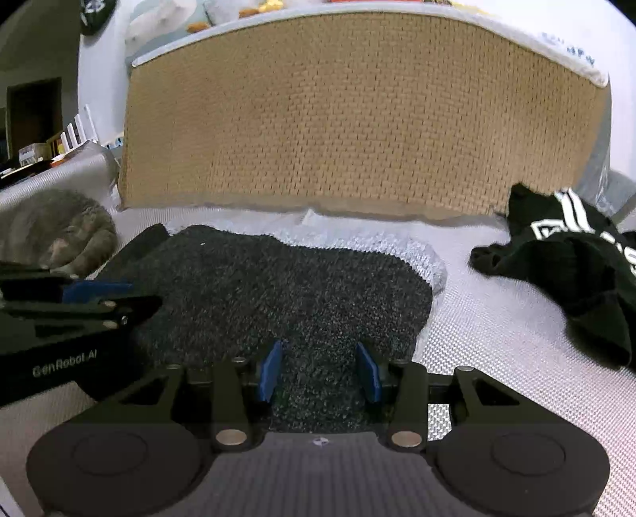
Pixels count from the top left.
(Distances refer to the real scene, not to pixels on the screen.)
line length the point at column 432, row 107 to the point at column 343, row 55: 19.2 cm
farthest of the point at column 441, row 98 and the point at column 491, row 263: the point at column 441, row 98
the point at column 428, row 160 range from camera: 45.6 cm
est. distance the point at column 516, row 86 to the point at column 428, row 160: 24.7 cm
